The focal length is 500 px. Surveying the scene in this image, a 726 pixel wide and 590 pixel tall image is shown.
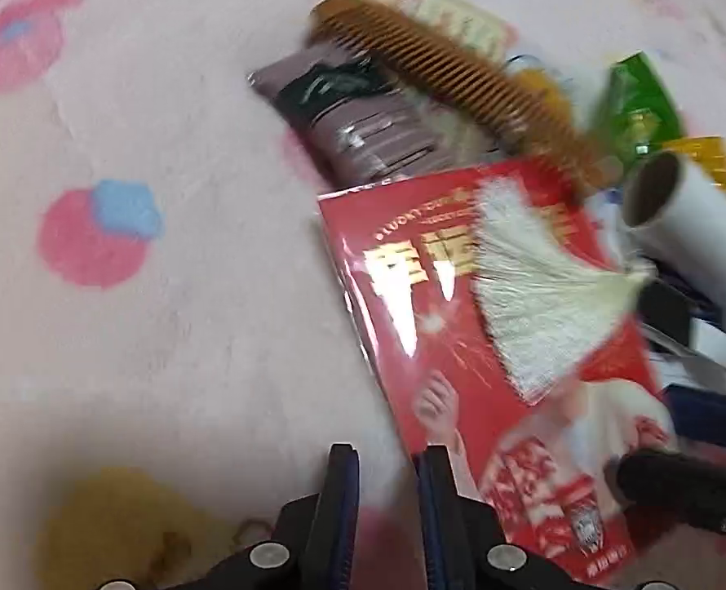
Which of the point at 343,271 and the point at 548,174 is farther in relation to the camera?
the point at 548,174

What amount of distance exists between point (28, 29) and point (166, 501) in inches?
5.54

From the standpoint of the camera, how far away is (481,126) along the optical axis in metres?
0.166

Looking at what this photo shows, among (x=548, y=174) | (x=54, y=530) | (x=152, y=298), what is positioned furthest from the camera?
(x=548, y=174)

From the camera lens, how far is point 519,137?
166 mm

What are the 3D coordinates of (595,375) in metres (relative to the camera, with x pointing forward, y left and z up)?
(0.140, -0.071, -0.024)

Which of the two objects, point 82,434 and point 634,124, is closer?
point 82,434

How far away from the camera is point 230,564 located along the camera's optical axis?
0.075m

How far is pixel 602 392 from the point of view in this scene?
0.140m

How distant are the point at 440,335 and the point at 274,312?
4.3 cm

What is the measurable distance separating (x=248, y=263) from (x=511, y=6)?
0.654 feet

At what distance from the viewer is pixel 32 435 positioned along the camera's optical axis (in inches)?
3.43

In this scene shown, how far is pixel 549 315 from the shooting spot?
0.141 m

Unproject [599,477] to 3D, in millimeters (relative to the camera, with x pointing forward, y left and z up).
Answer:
(131, -71, -54)

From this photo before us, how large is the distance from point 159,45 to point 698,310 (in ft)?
0.772

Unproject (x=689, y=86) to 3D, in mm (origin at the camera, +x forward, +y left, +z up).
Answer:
(292, -239, 161)

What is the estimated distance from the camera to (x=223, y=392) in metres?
0.109

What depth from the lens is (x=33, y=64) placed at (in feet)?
0.362

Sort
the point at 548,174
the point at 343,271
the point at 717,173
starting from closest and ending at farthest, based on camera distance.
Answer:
the point at 343,271 → the point at 548,174 → the point at 717,173

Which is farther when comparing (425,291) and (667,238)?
(667,238)

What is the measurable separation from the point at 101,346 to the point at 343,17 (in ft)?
0.437

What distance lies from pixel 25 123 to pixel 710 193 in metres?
0.233

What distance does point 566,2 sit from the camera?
0.253 metres
